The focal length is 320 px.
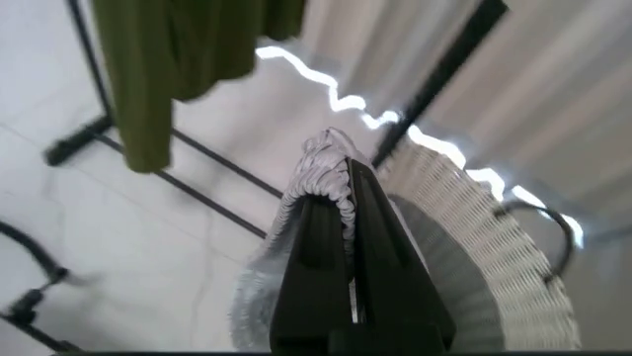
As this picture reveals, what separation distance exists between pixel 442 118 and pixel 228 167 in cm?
82.7

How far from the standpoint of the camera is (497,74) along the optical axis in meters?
1.045

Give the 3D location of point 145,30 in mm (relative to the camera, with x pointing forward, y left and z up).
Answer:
(396, 207, 185)

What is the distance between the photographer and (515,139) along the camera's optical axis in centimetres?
114.3

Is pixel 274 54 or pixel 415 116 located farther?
pixel 274 54

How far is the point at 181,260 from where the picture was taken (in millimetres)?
822

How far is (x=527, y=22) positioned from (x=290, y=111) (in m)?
0.795

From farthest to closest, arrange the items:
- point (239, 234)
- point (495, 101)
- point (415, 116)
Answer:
1. point (495, 101)
2. point (239, 234)
3. point (415, 116)

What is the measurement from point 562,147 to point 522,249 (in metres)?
0.731

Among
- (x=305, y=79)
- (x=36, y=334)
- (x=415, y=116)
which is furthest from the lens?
(x=305, y=79)

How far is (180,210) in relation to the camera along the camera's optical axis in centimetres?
89.4

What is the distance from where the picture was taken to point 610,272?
102.3cm

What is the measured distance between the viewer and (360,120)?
4.294ft

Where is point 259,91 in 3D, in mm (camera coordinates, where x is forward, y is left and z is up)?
(1234, 204, 336)

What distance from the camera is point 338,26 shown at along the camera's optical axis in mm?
1179

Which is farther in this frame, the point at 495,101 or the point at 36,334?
the point at 495,101

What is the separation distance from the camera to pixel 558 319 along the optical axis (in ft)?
1.707

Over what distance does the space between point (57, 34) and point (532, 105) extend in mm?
1617

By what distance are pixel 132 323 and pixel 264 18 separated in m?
0.710

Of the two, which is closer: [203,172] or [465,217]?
[465,217]

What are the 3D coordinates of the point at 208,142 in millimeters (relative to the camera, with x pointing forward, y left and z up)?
(1042, 335, 117)

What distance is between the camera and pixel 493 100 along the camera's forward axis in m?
1.111

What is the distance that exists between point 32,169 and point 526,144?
1543 mm
